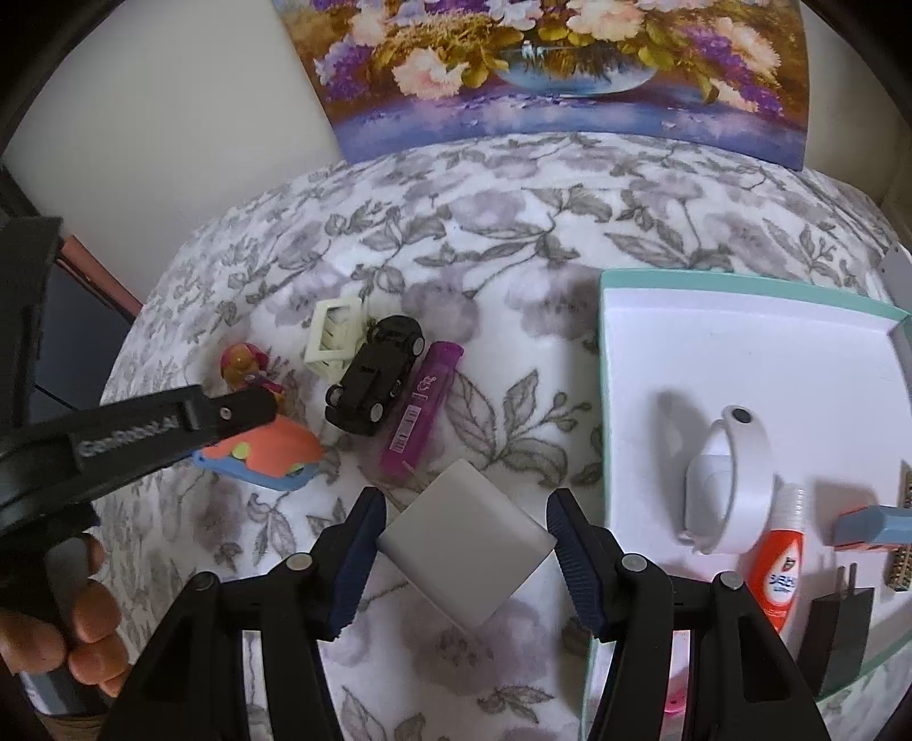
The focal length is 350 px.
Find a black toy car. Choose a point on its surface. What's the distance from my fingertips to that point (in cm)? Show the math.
Where the fingertips would meet: pixel (464, 497), depth ≈ 12.9 cm
Black toy car: pixel (359, 402), depth ≈ 17.9 cm
Ahead = object depth - fingertip depth = 17.9 - 12.9 = 5.0 cm
Right of the fingertips ≈ -5.5 cm
Down from the fingertips ≈ -3.6 cm
Straight-line distance = √(ahead² + right² + down²) = √(5.0² + (-5.5)² + (-3.6)²) = 8.3 cm
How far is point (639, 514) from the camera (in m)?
0.140
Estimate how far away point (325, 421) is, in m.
0.213
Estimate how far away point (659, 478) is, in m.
0.144
